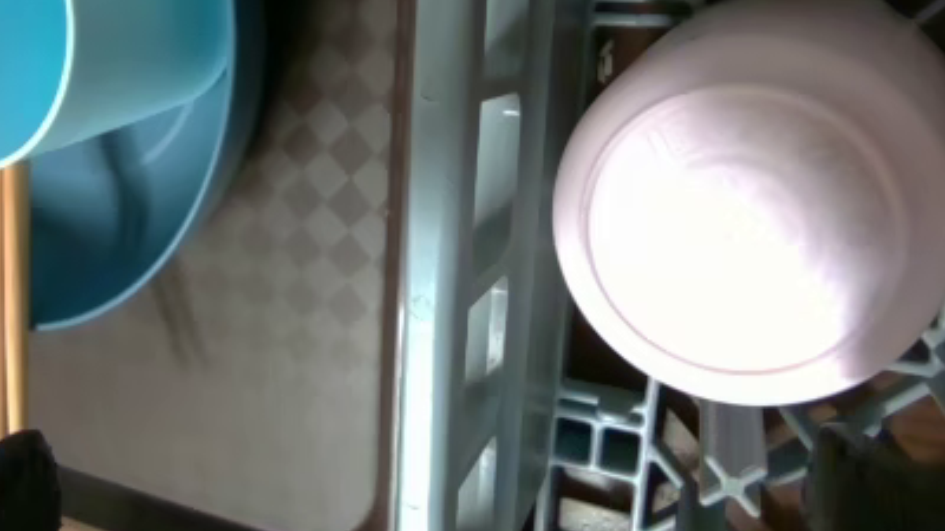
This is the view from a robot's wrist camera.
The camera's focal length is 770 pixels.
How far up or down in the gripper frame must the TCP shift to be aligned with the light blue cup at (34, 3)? 0.035 meters up
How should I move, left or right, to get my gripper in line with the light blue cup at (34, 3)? Left
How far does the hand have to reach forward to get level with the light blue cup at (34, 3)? About 0.150 meters
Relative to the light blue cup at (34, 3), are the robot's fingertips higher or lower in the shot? Lower
